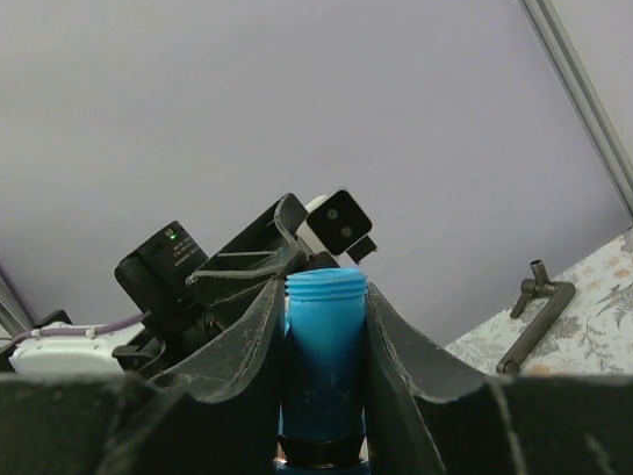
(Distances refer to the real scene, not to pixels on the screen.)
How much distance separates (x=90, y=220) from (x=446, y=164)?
1.999 ft

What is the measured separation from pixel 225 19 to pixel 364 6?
0.22 m

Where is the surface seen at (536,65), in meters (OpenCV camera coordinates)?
(0.364, -0.285, 0.739)

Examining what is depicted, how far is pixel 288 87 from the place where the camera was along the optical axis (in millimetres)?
733

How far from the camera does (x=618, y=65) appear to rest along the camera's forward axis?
654mm

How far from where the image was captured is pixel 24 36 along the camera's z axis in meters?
0.69

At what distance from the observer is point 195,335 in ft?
1.15

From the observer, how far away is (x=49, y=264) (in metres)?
0.78

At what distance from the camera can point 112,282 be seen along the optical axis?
2.614 feet

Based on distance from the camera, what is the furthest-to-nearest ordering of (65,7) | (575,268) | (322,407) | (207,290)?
(575,268)
(65,7)
(207,290)
(322,407)

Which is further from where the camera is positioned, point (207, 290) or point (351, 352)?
point (207, 290)

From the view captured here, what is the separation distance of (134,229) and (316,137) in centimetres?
34.3

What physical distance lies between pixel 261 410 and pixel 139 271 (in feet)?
0.92

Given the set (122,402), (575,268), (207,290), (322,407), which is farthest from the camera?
(575,268)

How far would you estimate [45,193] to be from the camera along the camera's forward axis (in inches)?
29.62

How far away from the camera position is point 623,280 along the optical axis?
0.65 meters

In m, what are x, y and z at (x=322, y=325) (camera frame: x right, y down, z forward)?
(0.001, 0.021, 0.109)

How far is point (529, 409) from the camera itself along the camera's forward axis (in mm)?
33

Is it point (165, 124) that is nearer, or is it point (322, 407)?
point (322, 407)

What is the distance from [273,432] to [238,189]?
27.17 inches

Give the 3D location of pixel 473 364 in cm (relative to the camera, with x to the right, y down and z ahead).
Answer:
(24.4, 19.7, 69.9)

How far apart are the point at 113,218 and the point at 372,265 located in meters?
0.45

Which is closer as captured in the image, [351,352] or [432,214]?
[351,352]
